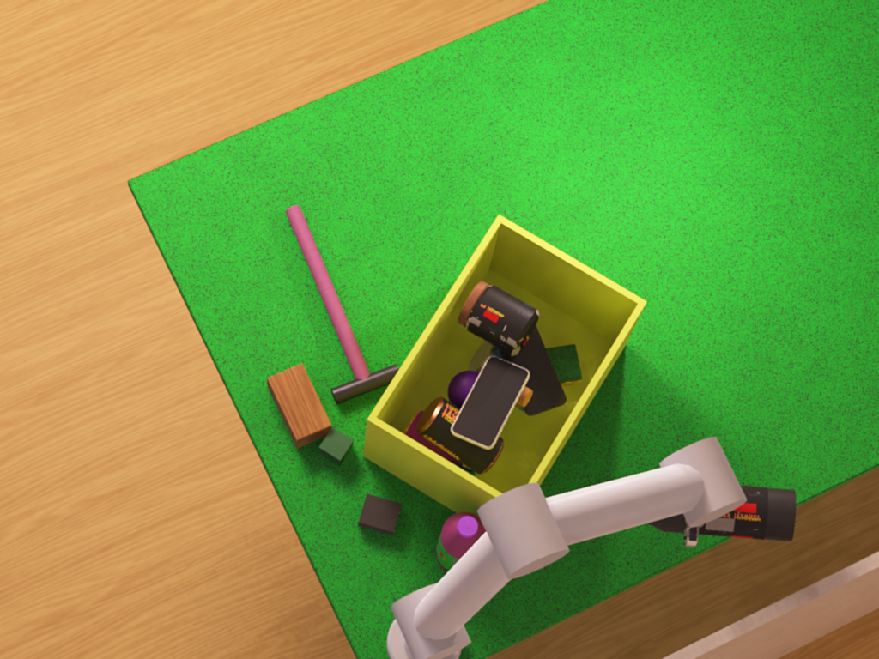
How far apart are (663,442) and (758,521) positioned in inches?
13.34

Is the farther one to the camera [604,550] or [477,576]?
[604,550]

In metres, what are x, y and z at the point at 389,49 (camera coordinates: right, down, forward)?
(-0.105, -0.588, 4.720)

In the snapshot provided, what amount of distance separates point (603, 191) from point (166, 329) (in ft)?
3.895

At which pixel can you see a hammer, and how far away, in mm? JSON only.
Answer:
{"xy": [337, 318], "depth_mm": 3552}

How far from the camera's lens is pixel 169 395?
4.467 meters

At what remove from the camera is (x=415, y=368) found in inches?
135.22

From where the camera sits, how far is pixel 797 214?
12.077 feet

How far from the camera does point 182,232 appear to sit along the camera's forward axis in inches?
141.93

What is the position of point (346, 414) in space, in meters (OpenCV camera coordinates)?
(-0.146, 0.134, 3.532)

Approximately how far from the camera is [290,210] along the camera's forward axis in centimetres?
360.2

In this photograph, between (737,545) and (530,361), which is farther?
(737,545)

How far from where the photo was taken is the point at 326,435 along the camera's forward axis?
351.8 centimetres

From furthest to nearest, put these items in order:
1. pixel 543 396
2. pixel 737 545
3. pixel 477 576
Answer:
pixel 737 545 > pixel 543 396 > pixel 477 576

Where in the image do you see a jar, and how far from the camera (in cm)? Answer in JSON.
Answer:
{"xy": [499, 317], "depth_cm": 336.7}

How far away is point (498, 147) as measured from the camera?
12.085 feet

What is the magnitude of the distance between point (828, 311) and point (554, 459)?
539 mm

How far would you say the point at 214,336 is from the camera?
355.7 cm

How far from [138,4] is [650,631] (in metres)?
1.676
